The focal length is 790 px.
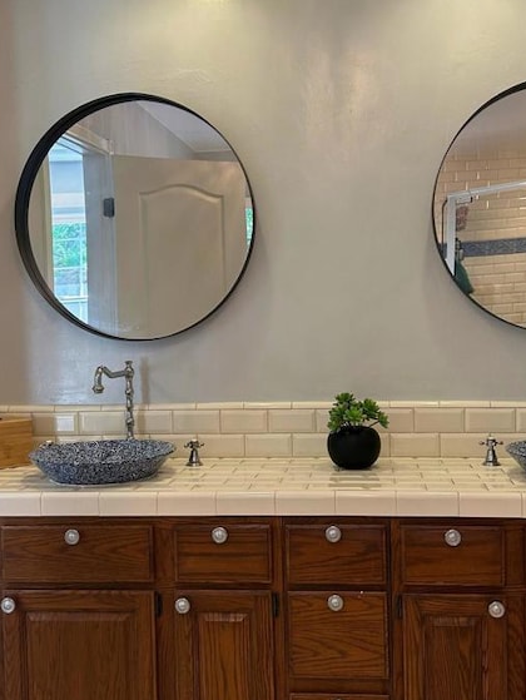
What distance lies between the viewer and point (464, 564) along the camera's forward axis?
2.02m

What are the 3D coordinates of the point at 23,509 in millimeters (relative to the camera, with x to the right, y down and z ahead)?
(-642, 427, 2154)

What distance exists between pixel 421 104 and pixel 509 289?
0.64 meters

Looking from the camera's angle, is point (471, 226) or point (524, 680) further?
point (471, 226)

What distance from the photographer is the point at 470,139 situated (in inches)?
96.5

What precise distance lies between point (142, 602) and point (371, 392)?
96cm

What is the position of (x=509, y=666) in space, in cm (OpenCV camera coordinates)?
(63, 81, 200)

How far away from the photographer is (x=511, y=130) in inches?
95.8

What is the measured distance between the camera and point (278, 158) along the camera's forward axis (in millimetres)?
2554

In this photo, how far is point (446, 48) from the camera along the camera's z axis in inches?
97.1

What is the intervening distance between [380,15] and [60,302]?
137cm

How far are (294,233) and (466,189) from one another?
55cm

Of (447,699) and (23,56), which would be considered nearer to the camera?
(447,699)

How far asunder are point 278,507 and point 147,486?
39cm

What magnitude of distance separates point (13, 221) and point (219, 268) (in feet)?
2.35

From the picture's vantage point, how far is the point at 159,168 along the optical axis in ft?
8.54

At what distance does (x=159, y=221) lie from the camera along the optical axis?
2608 mm

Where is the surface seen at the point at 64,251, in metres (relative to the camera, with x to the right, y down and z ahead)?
(-0.65, -0.32, 2.64)

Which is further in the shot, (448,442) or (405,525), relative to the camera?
(448,442)

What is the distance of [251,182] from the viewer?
8.41ft

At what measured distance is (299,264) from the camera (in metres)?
2.56
